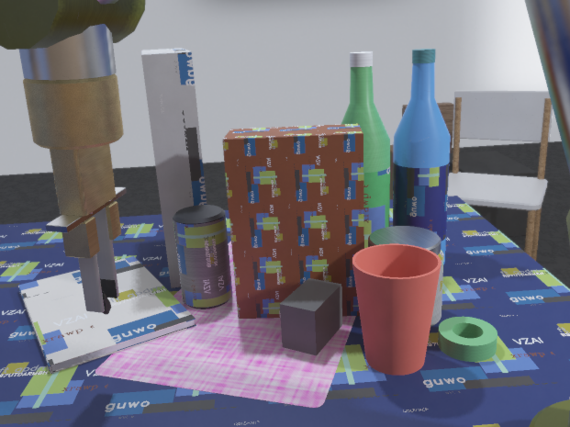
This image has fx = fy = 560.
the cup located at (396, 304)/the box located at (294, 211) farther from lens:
box
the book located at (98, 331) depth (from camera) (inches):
25.7
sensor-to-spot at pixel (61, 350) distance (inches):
24.3
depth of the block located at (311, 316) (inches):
23.1
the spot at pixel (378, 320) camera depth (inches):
21.2
